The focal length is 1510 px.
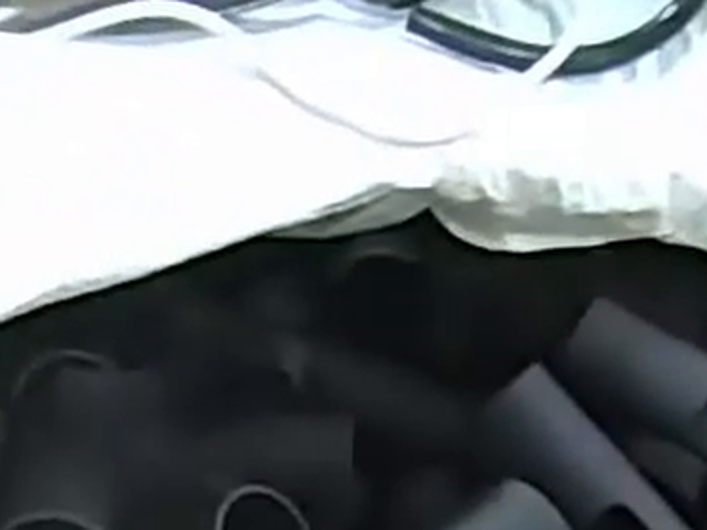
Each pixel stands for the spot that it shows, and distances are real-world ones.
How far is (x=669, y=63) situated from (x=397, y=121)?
83 mm

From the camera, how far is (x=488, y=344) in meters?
0.43

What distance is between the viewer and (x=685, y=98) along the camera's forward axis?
0.43 m

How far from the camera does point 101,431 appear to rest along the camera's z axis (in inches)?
14.90

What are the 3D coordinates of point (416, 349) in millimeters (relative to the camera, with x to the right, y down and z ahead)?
(18, 24, 430)

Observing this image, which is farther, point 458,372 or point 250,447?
point 458,372

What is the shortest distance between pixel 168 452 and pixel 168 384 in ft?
0.06

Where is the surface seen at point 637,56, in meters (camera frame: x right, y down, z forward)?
(0.081, -0.059, 0.435)

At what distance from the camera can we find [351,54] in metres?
0.42

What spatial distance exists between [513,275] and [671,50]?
0.08 meters

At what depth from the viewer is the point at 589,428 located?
14.38 inches

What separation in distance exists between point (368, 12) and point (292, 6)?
2.2 cm

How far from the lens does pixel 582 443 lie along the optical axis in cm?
36.3

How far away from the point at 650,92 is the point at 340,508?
0.15m

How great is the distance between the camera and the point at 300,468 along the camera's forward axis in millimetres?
382

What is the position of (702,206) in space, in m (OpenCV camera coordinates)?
(0.090, -0.015, 0.392)

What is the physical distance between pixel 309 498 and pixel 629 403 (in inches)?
3.33

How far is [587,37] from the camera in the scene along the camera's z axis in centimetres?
43.8

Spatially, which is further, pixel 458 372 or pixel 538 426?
pixel 458 372

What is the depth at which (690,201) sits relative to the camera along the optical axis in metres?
0.39
